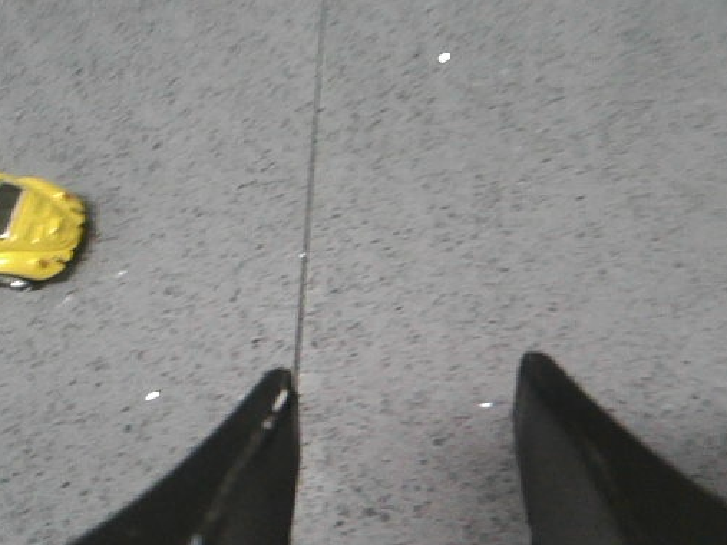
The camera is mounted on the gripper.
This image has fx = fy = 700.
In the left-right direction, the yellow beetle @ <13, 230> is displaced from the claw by 16.2 centimeters to the left.
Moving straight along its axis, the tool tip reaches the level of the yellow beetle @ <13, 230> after 17.1 centimeters.
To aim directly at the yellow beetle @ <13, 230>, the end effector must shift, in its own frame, down.
